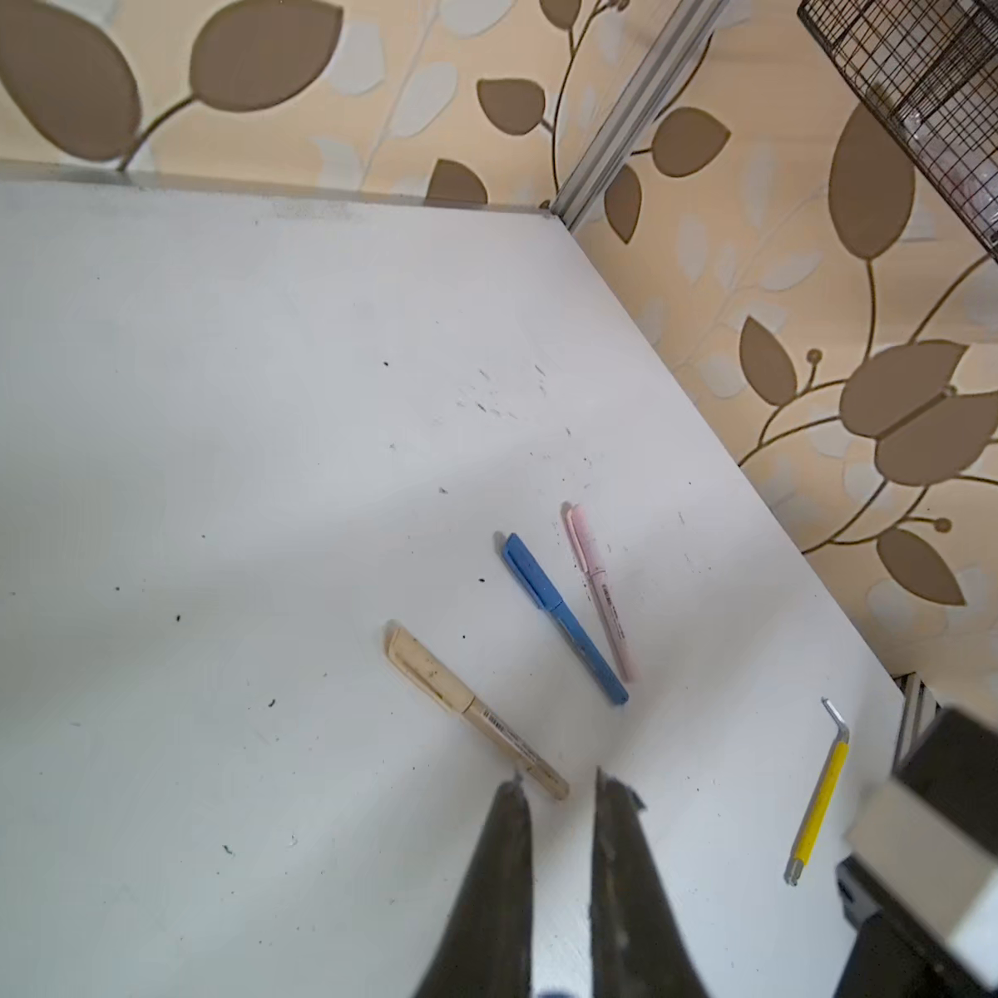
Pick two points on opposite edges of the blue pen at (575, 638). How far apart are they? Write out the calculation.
Physical span: about 13.6 cm
Edge pixels: (506, 541), (623, 704)
Span in pixels = sqrt((623 - 506)^2 + (704 - 541)^2) = 201 px
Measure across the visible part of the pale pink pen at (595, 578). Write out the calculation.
Physical span: about 13.5 cm
Edge pixels: (569, 507), (633, 680)
Span in pixels = sqrt((633 - 569)^2 + (680 - 507)^2) = 184 px
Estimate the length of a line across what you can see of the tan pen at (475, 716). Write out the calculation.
Physical span: about 13.7 cm
Edge pixels: (388, 636), (564, 798)
Span in pixels = sqrt((564 - 388)^2 + (798 - 636)^2) = 239 px
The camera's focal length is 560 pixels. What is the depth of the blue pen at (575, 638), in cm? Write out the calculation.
Depth = focal length * physical span / span in pixels = 560 * 13.6 / 201 = 37.9 cm
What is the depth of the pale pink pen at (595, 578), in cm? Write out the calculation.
Depth = focal length * physical span / span in pixels = 560 * 13.5 / 184 = 41.1 cm
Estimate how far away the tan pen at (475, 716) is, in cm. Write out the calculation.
Depth = focal length * physical span / span in pixels = 560 * 13.7 / 239 = 32.1 cm
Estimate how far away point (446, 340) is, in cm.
47.8
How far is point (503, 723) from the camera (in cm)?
32.7
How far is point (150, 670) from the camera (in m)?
0.250
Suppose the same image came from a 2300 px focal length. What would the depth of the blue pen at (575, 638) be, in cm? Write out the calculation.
Depth = focal length * physical span / span in pixels = 2300 * 13.6 / 201 = 155.6 cm
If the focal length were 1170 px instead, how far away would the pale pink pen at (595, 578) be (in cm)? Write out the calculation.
Depth = focal length * physical span / span in pixels = 1170 * 13.5 / 184 = 85.8 cm
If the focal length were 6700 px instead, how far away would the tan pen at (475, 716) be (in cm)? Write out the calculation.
Depth = focal length * physical span / span in pixels = 6700 * 13.7 / 239 = 384.1 cm
